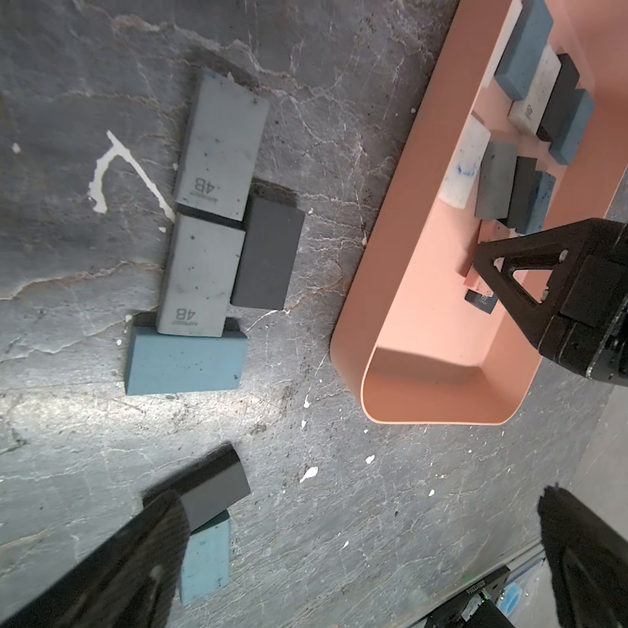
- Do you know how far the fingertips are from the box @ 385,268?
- Approximately 10.8 cm.
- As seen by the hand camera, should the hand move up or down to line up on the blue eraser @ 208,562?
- In the picture, down.
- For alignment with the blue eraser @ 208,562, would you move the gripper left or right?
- My answer: left.
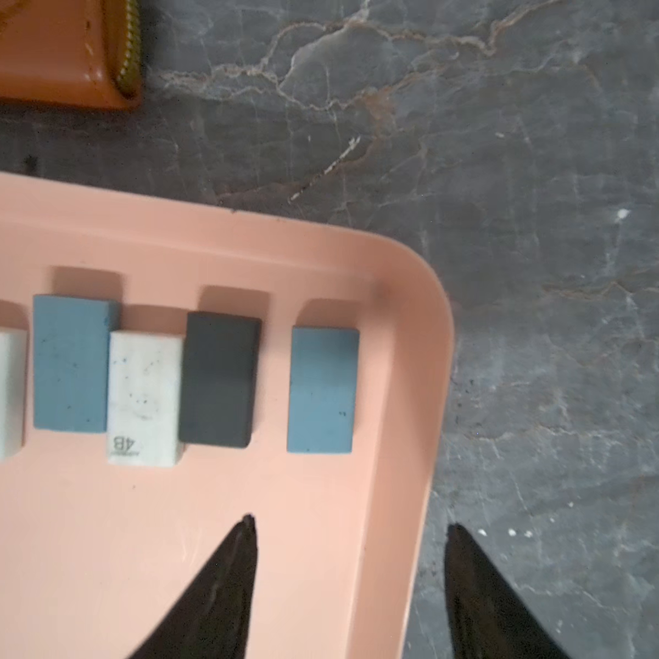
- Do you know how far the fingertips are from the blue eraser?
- Approximately 5.5 cm.
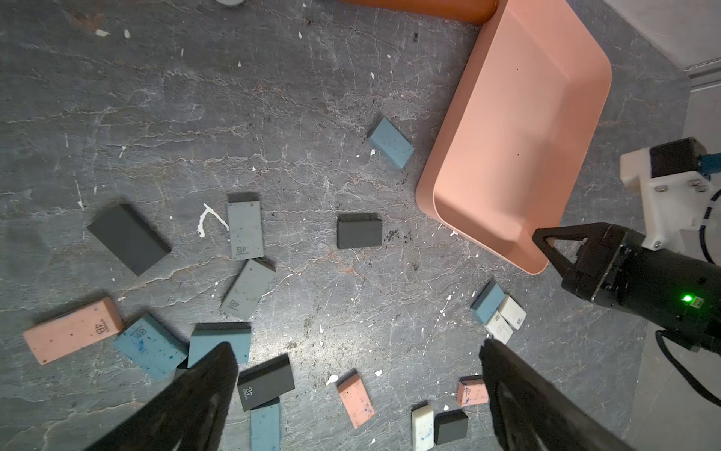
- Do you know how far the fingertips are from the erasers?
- Approximately 14.7 cm.
